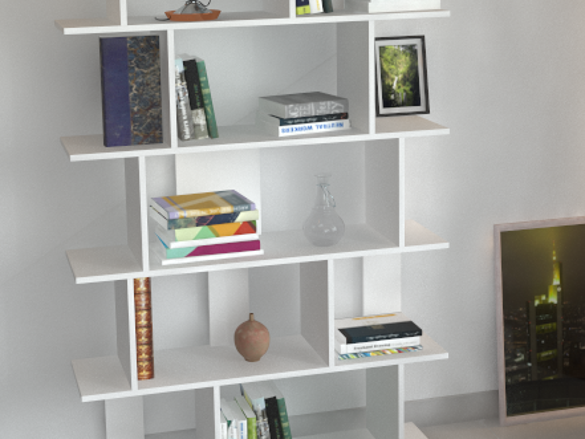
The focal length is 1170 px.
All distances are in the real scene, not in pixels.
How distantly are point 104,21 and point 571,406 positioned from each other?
214cm

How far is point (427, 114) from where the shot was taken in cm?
389

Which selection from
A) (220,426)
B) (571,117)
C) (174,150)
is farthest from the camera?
(571,117)

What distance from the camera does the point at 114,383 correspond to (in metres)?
3.54

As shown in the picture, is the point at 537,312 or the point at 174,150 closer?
the point at 174,150

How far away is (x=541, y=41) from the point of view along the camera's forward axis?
155 inches

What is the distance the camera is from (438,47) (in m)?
3.84

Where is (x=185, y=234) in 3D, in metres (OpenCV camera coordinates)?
(-0.32, 0.04, 3.46)

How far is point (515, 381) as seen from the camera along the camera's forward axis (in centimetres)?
416

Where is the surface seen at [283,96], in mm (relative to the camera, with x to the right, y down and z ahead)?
(-29, -385, 3636)

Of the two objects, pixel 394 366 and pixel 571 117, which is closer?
pixel 394 366

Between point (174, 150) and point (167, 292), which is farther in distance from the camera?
point (167, 292)

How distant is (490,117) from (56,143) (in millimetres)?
1446

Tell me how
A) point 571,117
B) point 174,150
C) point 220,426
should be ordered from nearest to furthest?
point 174,150 < point 220,426 < point 571,117

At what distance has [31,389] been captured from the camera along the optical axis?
12.2 ft

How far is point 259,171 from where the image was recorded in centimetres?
373

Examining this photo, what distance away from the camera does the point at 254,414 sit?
146 inches

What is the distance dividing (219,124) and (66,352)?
34.1 inches

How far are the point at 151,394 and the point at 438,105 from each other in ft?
4.37

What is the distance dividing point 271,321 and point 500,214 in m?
0.87

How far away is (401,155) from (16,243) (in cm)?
121

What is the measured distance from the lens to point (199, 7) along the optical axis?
11.0 ft

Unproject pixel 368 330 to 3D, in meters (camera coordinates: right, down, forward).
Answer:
(0.24, 0.35, 3.76)
